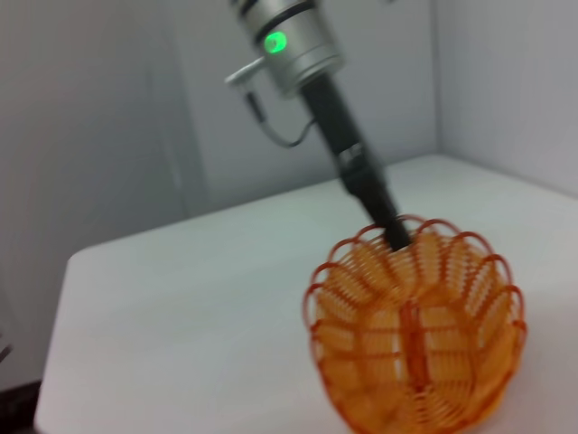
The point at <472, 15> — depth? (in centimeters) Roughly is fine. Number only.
78
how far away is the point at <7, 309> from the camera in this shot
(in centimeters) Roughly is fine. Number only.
120
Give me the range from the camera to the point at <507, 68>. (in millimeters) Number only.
736
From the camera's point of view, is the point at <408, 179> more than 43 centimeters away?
yep
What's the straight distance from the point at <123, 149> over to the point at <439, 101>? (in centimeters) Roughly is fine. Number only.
60
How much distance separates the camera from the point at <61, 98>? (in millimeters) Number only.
1030
